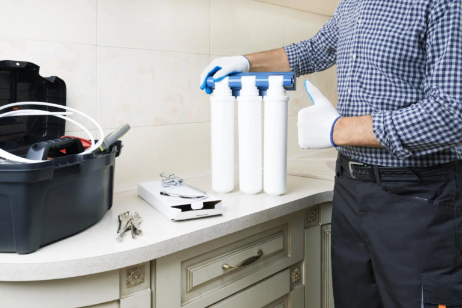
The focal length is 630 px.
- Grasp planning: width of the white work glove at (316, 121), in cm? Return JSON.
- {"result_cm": 9}
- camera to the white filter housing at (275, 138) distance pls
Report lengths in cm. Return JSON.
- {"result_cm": 160}
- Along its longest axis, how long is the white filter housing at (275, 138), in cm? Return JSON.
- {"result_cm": 30}
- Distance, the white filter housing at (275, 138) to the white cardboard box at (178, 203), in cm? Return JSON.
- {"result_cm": 32}
